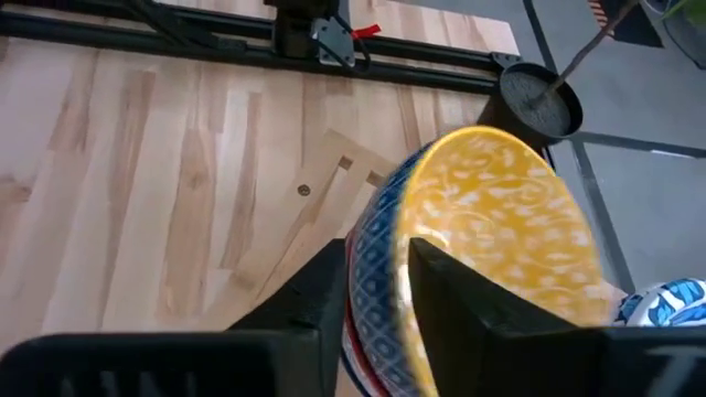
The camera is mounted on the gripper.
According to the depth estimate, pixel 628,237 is 1.612 m from the camera.
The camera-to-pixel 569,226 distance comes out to 0.167 m.
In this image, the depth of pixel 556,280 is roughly 0.165 m.
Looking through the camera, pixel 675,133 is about 1.985 m away.
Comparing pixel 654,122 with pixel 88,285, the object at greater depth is pixel 654,122.
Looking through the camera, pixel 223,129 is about 0.446 m away.
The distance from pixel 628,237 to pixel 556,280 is 1.859 m.
